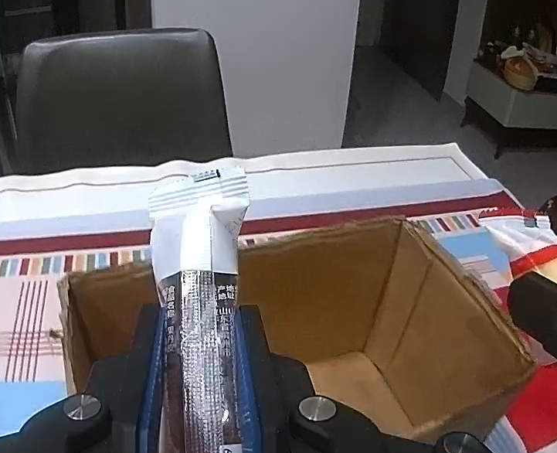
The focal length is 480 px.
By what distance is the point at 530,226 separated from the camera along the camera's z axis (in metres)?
0.157

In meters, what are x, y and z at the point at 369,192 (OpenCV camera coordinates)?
(0.120, -0.043, 0.617)

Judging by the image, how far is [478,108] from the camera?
2.426 meters

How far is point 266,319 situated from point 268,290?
0.094 feet

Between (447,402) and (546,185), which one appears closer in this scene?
(447,402)

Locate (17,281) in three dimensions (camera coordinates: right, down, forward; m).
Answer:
(-0.266, 0.061, 0.434)

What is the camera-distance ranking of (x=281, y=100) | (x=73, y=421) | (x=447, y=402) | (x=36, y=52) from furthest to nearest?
(x=281, y=100) → (x=36, y=52) → (x=447, y=402) → (x=73, y=421)

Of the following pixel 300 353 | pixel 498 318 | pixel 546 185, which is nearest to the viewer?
pixel 498 318

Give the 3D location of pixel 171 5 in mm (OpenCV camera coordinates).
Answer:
(-270, -588, 1147)

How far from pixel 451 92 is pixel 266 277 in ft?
8.862

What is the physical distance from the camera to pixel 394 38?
3255 mm

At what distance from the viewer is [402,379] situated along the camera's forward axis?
36.0 centimetres

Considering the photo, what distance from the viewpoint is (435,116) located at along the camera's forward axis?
2603mm

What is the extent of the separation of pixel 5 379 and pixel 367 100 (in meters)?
2.591

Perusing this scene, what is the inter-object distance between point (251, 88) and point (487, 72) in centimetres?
149.7

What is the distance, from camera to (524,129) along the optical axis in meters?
2.249

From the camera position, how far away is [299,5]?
1.233m

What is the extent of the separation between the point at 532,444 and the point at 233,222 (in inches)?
14.62

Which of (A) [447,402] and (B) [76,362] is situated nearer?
(B) [76,362]

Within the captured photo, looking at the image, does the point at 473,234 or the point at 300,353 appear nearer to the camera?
the point at 300,353

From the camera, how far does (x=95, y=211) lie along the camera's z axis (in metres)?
0.537

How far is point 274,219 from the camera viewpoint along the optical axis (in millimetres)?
557

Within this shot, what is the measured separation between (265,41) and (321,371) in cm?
110.2
